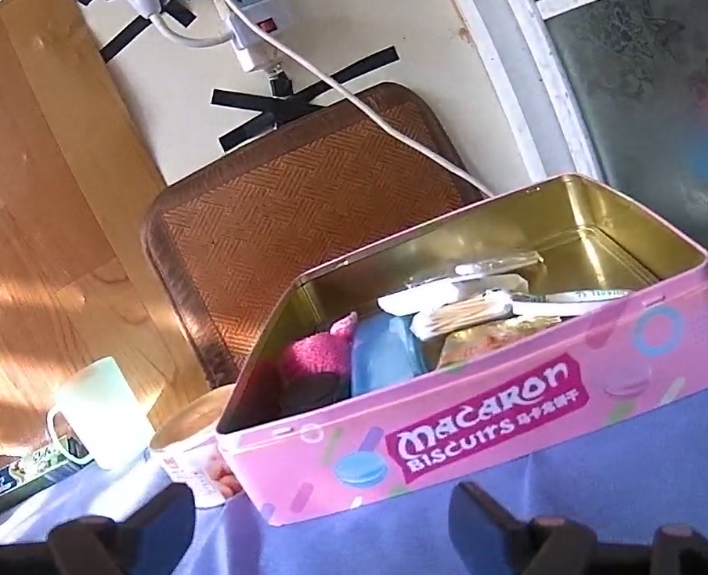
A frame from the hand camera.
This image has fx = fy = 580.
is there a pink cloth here Yes.
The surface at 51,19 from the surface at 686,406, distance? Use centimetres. Roughly 70.5 centimeters.
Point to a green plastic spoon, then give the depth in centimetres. Green plastic spoon not found.
